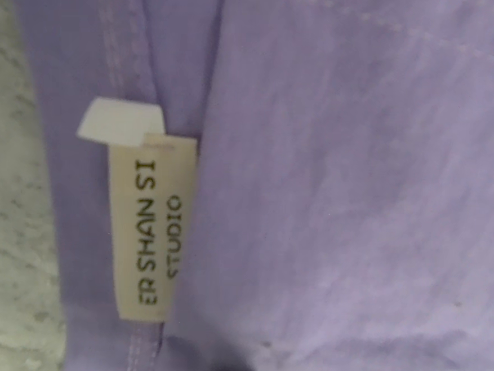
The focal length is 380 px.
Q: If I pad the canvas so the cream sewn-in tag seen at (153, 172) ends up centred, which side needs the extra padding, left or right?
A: left
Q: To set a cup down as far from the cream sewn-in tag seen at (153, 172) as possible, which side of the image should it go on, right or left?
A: right
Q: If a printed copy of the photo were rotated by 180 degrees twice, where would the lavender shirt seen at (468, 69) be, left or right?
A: right
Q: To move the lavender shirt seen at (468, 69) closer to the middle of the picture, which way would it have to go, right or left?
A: left
